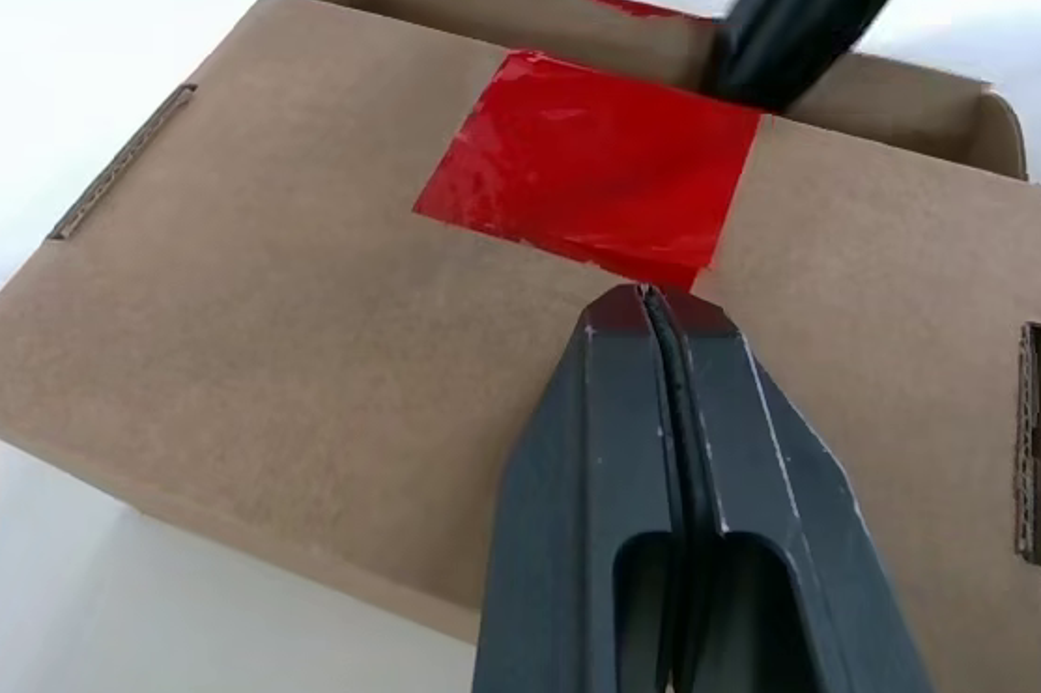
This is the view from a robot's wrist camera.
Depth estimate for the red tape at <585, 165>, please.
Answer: 12.3 centimetres
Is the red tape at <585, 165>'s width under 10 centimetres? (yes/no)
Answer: yes
